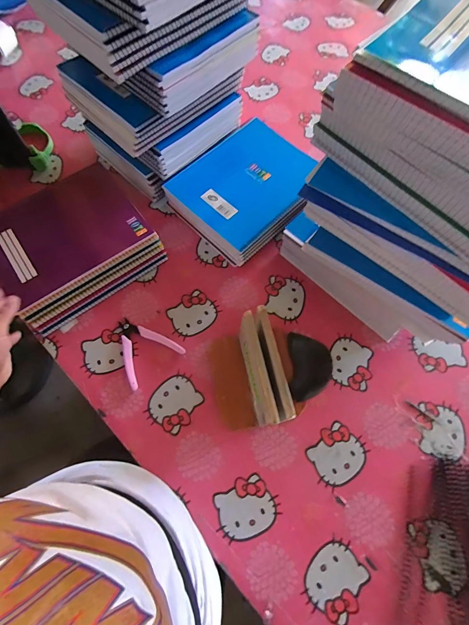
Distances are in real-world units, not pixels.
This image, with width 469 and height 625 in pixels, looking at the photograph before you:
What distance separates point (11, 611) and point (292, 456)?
0.35 m

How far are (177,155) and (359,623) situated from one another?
744 mm

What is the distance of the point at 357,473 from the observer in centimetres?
44.7

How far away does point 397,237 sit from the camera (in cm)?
33.6

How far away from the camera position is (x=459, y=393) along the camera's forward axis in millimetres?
487

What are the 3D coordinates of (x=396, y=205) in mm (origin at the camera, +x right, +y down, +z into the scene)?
(177, -117, 333)

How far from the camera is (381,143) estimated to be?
28.4cm

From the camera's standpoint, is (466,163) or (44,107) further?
(44,107)

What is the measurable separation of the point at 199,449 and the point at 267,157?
1.898 feet

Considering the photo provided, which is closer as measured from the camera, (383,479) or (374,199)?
(374,199)

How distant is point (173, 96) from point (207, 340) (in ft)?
1.24

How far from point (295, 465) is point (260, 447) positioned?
56 mm

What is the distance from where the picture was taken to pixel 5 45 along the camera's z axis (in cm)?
77.6

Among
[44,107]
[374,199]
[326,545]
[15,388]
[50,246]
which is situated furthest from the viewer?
[15,388]

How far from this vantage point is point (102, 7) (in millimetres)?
404

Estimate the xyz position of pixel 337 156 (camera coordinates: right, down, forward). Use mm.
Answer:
(118, -177, 347)

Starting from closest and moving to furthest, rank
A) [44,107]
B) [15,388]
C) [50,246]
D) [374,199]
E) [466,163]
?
[466,163], [374,199], [50,246], [44,107], [15,388]

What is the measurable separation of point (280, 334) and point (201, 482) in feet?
0.83

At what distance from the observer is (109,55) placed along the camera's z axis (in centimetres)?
38.1

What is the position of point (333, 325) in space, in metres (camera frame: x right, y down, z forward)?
(0.173, 0.022, 0.531)

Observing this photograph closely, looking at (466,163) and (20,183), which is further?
(20,183)

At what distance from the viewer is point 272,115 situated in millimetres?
727

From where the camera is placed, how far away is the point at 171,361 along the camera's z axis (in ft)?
1.67
